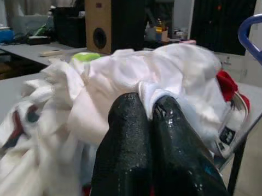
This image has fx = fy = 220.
What's the camera depth reading for the speaker seen at (110, 16)? (Unit: cm) Digits only.
108.3
For the spot at (112, 17) and the spot at (128, 110), how much farther from the camera is the first? (Unit: cm) Digits only.
100.8
Could you estimate how far the spot at (46, 119) is from the camera? (Unit: cm) Digits only.
28.3
please estimate depth for the spot at (214, 170)
(Unit: cm) Digits only.
6.2
